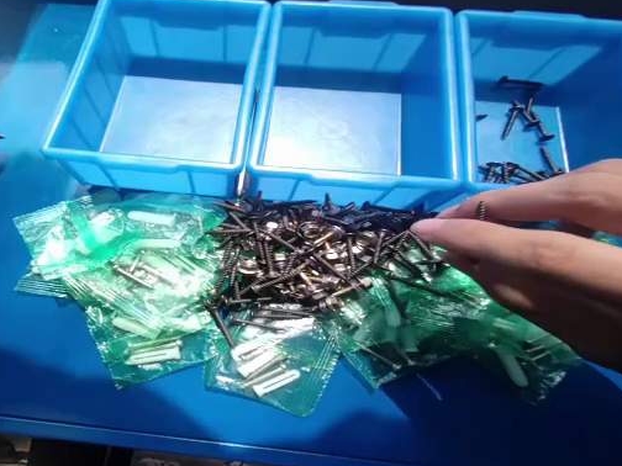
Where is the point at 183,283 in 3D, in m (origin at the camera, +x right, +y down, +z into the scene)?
(-0.066, 0.035, 0.190)

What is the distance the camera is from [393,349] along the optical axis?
20.5 centimetres

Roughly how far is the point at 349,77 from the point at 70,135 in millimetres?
193

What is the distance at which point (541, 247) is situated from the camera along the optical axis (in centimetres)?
12.6

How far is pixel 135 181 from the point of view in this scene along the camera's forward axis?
20.7 cm

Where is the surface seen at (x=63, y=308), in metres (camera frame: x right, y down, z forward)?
(-0.130, 0.053, 0.181)

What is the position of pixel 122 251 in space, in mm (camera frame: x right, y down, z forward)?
(-97, 13, 184)

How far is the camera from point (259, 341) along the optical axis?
0.192m

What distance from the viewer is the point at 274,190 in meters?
0.226

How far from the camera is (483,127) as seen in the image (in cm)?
27.7

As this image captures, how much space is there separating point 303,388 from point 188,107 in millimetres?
224

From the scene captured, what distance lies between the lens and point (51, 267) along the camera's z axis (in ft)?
0.578

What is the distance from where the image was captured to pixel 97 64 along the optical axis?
19.7 cm

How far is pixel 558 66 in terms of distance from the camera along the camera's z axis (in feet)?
0.946
